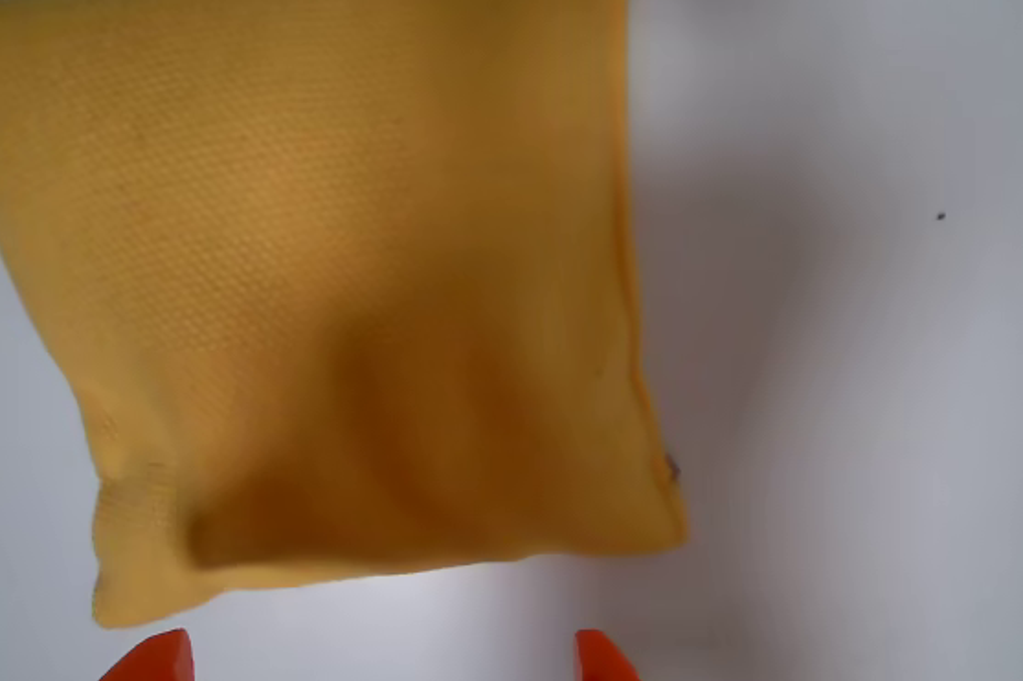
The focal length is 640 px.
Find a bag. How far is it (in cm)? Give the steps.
Position in the image: (342, 248)
Endpoints: (28, 312), (630, 226)
Size in pixels = √((630 − 28)² + (312 − 226)²) = 608 px
Physical size ≈ 9.3 cm
Depth = focal length × physical size / size in pixels = 640 × 9.3 / 608 = 9.8 cm
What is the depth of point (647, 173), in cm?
10.8
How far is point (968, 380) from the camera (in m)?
0.12
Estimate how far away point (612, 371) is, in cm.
11.2
